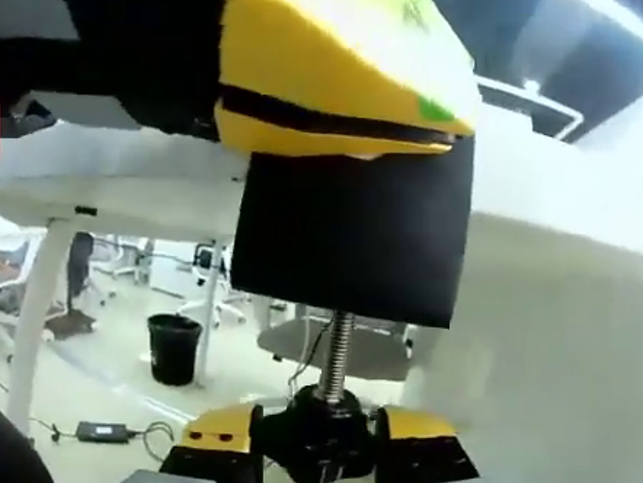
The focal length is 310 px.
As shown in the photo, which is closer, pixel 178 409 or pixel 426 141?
pixel 426 141

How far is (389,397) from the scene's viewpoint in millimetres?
1270

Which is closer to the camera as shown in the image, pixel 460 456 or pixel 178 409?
pixel 460 456

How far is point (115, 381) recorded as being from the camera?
0.976 meters

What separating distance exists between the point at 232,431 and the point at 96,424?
1040mm

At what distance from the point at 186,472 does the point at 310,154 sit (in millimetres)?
81

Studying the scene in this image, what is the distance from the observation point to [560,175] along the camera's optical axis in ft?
0.185

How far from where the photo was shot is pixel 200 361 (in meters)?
1.249

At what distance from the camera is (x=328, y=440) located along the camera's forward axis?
7.3 centimetres

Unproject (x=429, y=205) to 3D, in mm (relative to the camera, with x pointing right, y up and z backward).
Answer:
(21, 7, -58)

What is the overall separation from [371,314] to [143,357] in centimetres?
163.0

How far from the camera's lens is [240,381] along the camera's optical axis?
1.319 meters

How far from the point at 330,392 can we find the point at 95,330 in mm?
1885

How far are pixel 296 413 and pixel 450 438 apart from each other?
0.152 feet

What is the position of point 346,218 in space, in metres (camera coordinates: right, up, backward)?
(0.005, 0.005, -0.061)

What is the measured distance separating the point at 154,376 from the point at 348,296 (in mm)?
1445

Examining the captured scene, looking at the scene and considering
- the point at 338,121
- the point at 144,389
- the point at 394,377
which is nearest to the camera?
the point at 338,121

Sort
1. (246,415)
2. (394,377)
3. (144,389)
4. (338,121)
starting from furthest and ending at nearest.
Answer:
(144,389)
(394,377)
(246,415)
(338,121)

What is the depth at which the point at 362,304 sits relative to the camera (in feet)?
0.197

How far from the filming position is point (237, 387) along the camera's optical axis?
125.4cm

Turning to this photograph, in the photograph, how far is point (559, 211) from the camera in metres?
0.056

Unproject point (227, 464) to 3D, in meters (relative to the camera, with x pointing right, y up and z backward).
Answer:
(-0.024, -0.056, -0.060)

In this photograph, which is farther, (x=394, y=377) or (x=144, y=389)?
(x=144, y=389)
